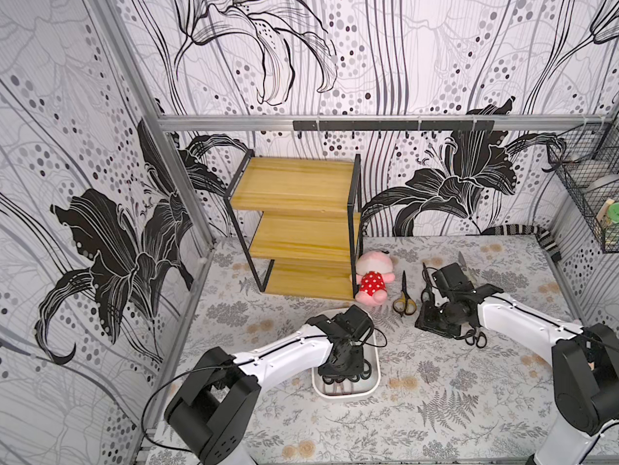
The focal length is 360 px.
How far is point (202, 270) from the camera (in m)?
1.222
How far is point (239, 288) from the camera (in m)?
1.108
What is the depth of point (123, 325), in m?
0.841
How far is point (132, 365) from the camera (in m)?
0.880
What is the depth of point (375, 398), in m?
0.887
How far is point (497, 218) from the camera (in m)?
1.228
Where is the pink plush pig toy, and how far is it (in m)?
(374, 269), 1.079 m
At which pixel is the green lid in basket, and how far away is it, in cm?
(618, 211), 81.3 cm
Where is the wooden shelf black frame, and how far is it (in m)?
(297, 221), 1.064 m
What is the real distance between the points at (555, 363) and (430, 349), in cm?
49.2
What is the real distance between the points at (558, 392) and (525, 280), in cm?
66.7
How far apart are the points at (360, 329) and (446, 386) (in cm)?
32.9
